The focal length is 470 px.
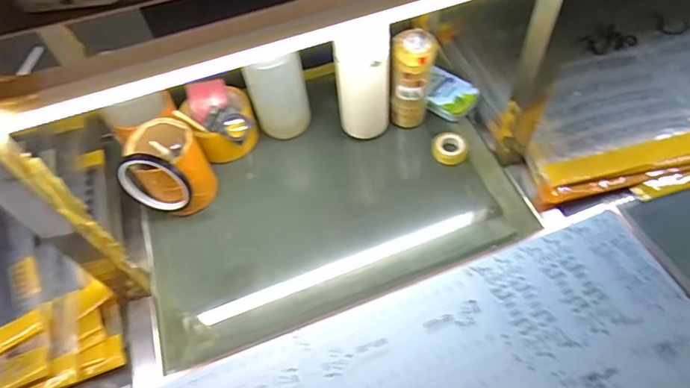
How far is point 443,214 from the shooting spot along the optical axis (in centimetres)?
58.2

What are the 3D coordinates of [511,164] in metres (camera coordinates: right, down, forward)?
(0.217, -0.039, 0.609)

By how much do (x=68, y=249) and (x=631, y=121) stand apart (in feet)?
2.247

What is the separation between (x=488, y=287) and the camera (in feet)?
1.722

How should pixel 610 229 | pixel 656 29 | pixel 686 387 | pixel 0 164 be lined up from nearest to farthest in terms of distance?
pixel 0 164 < pixel 686 387 < pixel 610 229 < pixel 656 29

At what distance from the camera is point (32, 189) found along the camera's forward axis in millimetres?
369

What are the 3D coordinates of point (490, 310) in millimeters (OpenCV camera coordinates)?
(160, 128, 511)

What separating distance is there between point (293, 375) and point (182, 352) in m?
0.134

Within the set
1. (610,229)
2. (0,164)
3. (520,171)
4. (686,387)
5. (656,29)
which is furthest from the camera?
(656,29)

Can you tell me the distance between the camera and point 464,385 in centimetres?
47.0

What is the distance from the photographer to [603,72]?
0.638 m

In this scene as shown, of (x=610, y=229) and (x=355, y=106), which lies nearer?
(x=610, y=229)

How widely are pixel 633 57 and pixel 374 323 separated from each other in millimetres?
515

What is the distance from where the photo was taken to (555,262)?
52.9 centimetres

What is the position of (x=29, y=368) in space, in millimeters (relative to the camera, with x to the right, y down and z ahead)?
(-332, 183, 489)

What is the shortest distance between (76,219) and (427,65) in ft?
1.342

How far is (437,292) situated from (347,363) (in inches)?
5.09

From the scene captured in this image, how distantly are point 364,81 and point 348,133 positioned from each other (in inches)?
3.94

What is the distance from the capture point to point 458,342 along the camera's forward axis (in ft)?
1.619

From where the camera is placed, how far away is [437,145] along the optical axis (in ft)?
2.049

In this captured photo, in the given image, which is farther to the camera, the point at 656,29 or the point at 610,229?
the point at 656,29

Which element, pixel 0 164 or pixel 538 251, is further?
pixel 538 251

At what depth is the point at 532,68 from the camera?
0.478 metres
